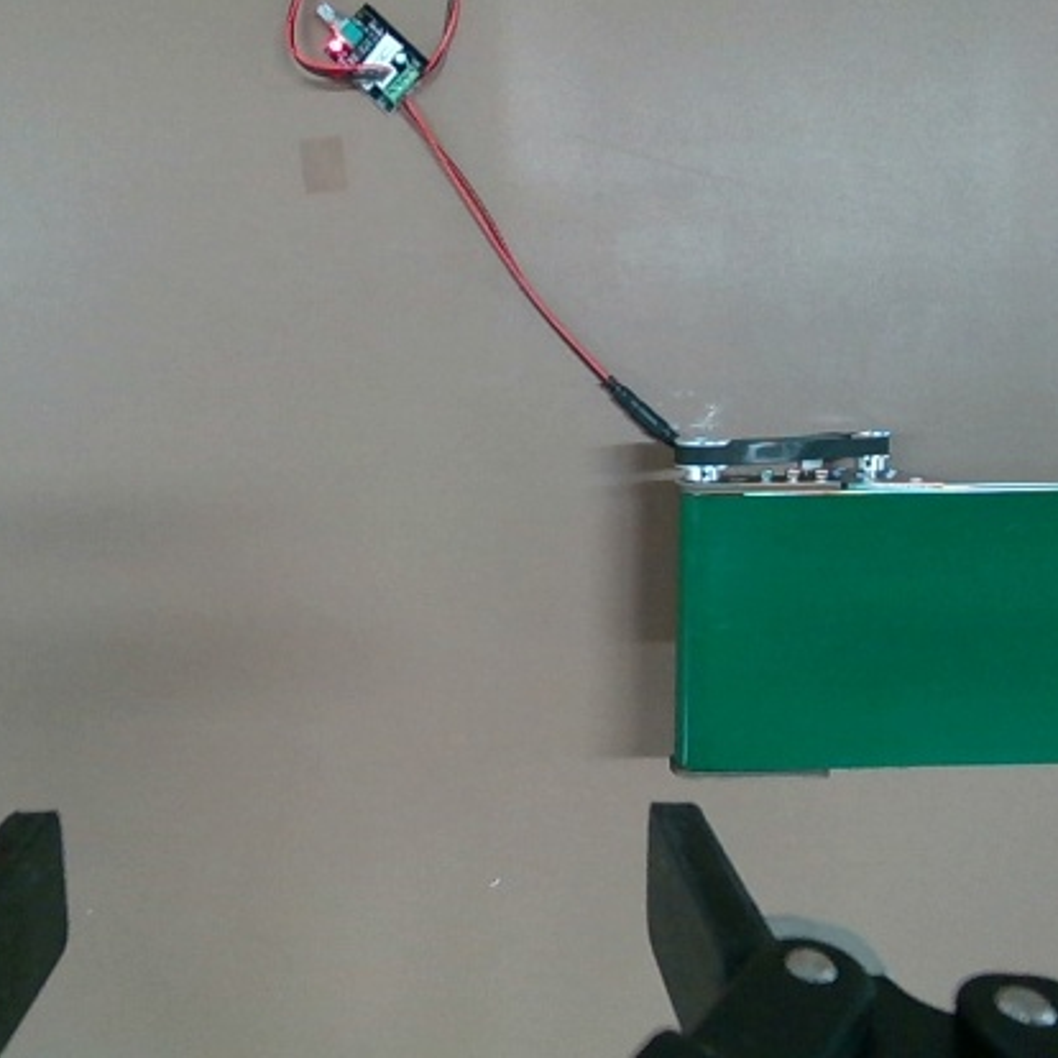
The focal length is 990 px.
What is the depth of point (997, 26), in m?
0.536
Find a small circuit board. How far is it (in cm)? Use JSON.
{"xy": [369, 42], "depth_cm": 53.2}
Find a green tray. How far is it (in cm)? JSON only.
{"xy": [992, 622], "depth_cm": 50.8}
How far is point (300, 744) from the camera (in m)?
0.594
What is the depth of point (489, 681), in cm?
58.8
